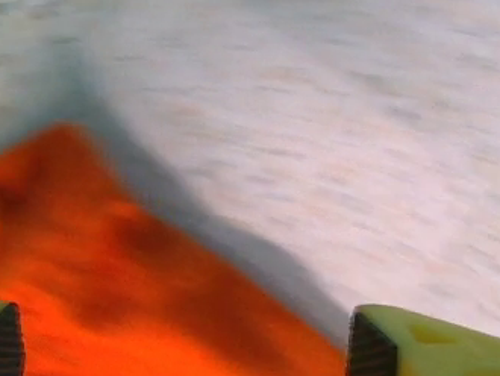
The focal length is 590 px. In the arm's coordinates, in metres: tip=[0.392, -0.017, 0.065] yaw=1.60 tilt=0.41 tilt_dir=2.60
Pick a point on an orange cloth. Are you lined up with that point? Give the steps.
Orange cloth: pixel (170, 372)
Where the gripper would land: (136, 239)
Offset right in the picture ≈ 0.008 m
Offset up in the picture ≈ -0.033 m
Picture right, in the arm's axes = (cos(yaw), sin(yaw)) = (cos(1.60), sin(1.60)) = (-0.029, 1.000)
Picture up, in the arm's axes = (-sin(yaw), cos(yaw)) = (-1.000, -0.029)
Move = offset right · picture right + offset up · picture up = 0.008 · (-0.029, 1.000) + (-0.033) · (-1.000, -0.029) = (0.033, 0.009) m
Goal = tip + move = (0.392, -0.017) + (0.033, 0.009) = (0.425, -0.008) m
Length of the move = √(0.033² + 0.009²) = 0.034 m
Lined up (within 0.02 m)? 0.034 ≥ 0.02, so no
